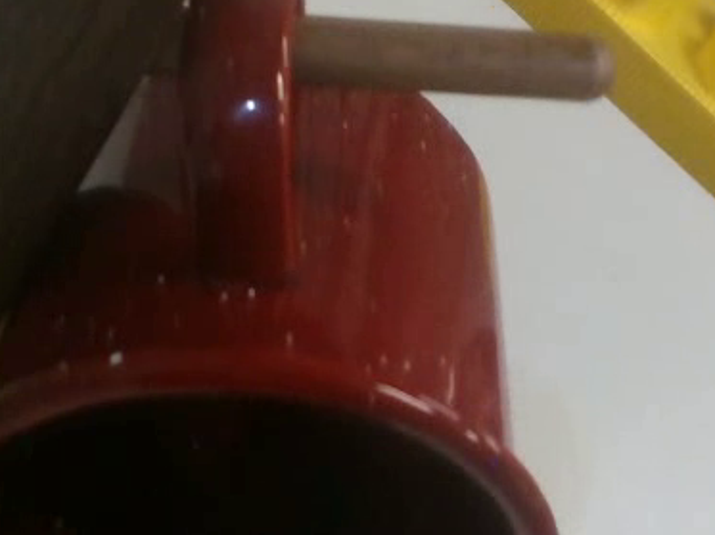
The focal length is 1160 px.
Q1. How far apart, point to point, are the low peg at (441, 56) and pixel (290, 480), in cm? Number only.
A1. 8.9

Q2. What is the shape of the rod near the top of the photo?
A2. A cylinder

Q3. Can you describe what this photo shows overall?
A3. A glossy red mug fills much of the view, with its dark opening toward the bottom and a brown rod passing through its handle. Behind it is a plain white surface, with something yellow in the top right corner. A dark, blurry area runs along the upper left side.

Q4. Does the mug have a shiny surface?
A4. Yes, it's shiny.

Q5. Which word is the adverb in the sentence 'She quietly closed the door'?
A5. Quietly

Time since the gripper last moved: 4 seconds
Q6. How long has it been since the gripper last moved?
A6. 4 seconds

Q7. What is the direct line distance between pixel (328, 315) and pixel (554, 459), in cm? Number only.
A7. 21.5

Q8. Tell me the distance between the camera and the low peg at (441, 56). In cm, please. Number only.
A8. 15.7

